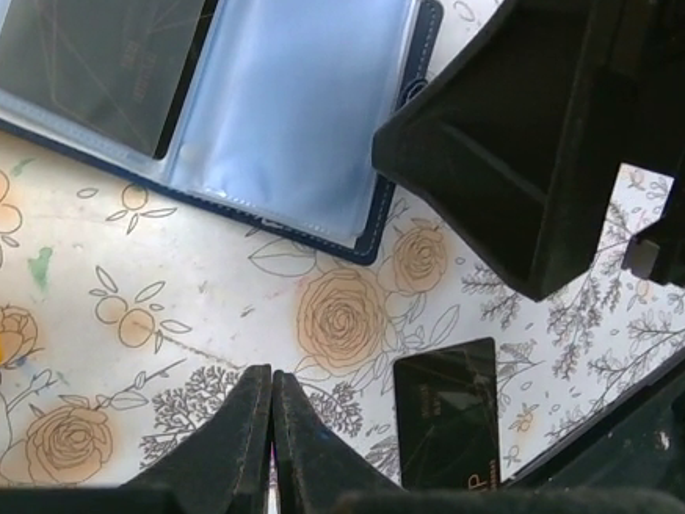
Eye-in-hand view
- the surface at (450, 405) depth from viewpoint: 26.1 centimeters
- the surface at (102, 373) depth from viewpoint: 18.8 centimeters
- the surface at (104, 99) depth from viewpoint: 16.8 centimeters
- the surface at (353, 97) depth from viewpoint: 21.8 centimeters
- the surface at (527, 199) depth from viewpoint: 15.6 centimeters
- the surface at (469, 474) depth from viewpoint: 26.9 centimeters
